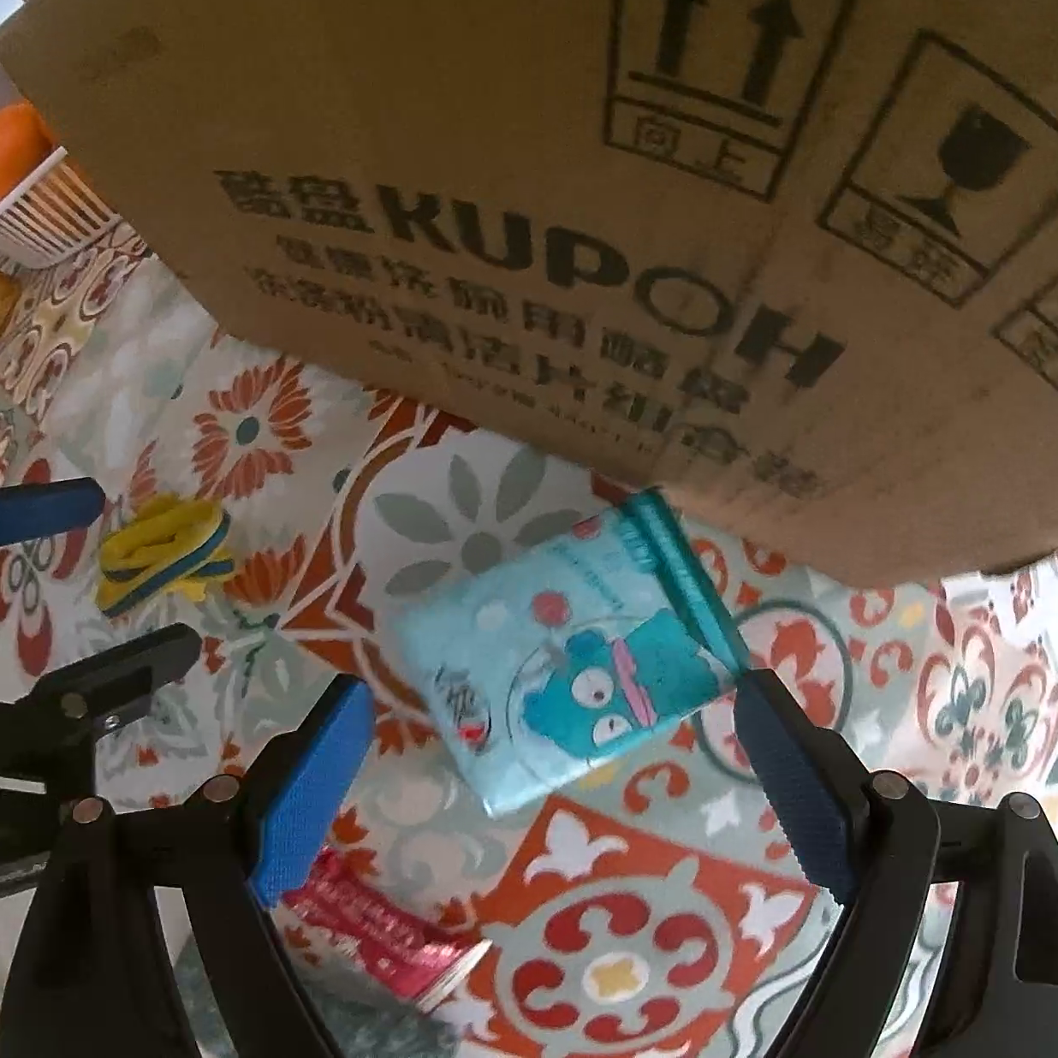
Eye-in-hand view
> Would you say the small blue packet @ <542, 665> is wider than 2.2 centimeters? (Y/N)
Y
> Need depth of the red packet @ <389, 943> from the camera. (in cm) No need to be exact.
approximately 10 centimeters
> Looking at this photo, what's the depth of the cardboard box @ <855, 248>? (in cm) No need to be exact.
approximately 4 centimeters
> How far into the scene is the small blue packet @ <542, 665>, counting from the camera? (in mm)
approximately 110 millimeters
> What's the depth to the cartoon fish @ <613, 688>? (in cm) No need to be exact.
approximately 11 centimeters
